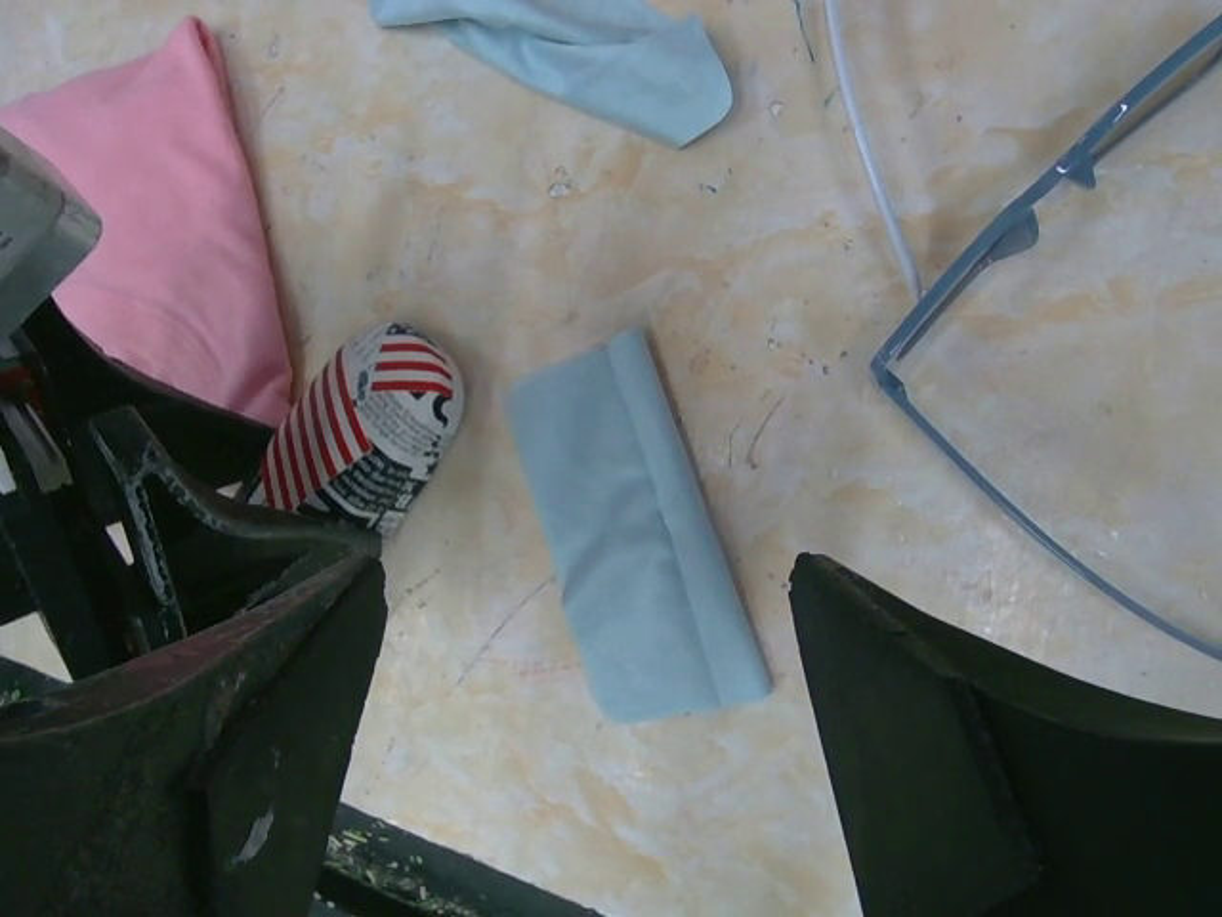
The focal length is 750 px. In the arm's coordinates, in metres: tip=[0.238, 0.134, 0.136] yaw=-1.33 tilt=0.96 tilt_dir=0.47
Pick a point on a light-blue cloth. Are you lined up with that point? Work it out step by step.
Light-blue cloth: at (655, 612)
Going straight down, the gripper lands at: (699, 539)
Error right in the image ≈ -0.016 m
Error up in the image ≈ -0.028 m
Image right, in the arm's axes = (cos(yaw), sin(yaw)) = (cos(-1.33), sin(-1.33)) = (0.238, -0.971)
Image up, in the arm's axes = (-sin(yaw), cos(yaw)) = (0.971, 0.238)
Move = error right × image right + error up × image up = -0.016 × (0.238, -0.971) + (-0.028) × (0.971, 0.238) = (-0.031, 0.009) m
Goal = tip + move = (0.238, 0.134) + (-0.031, 0.009) = (0.207, 0.143) m
Length of the move = √((-0.031)² + 0.009²) = 0.032 m
Lined up (within 0.02 m)? 0.032 ≥ 0.02, so no
